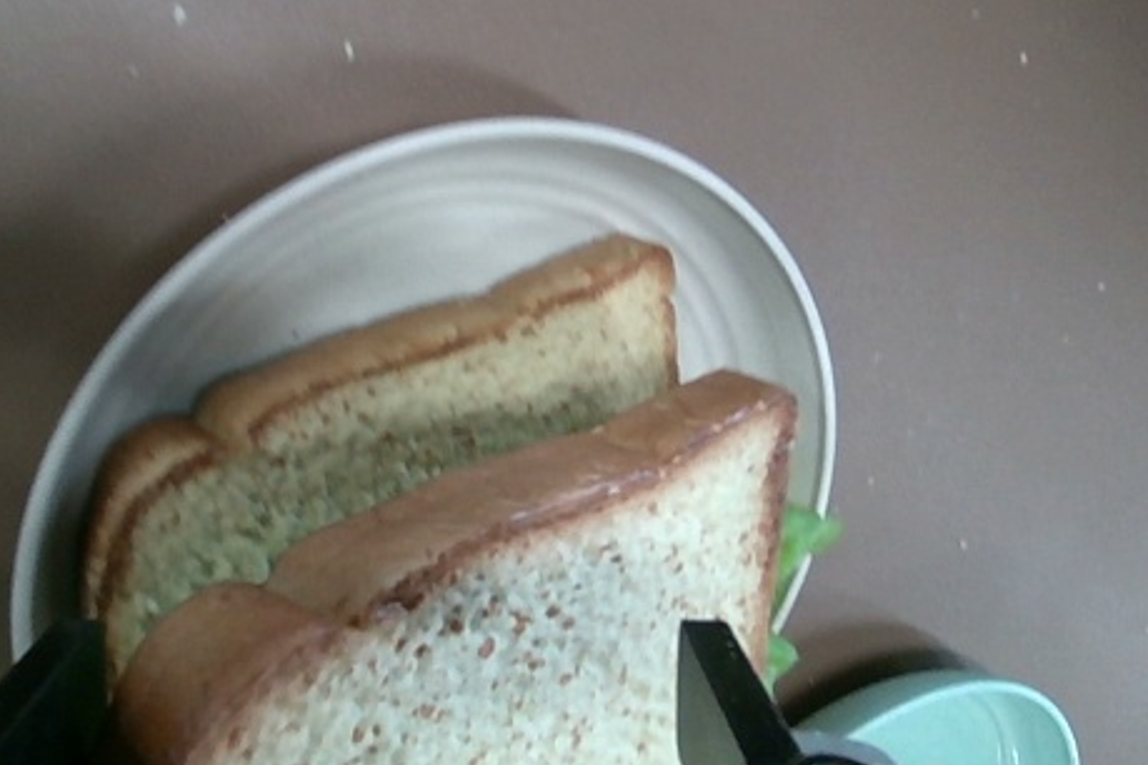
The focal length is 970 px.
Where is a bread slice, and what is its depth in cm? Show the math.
Location: (316, 436)
Endpoints: (83, 572), (672, 267)
Apparent span = sqrt((672 - 83)**2 + (572 - 267)**2) = 663 px
Physical span ~ 14.2 cm
Depth = focal length * physical span / apparent span = 970 * 14.2 / 663 = 20.8 cm
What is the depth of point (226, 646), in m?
0.14
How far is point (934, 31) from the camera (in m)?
0.27
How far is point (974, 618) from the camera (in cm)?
36.1
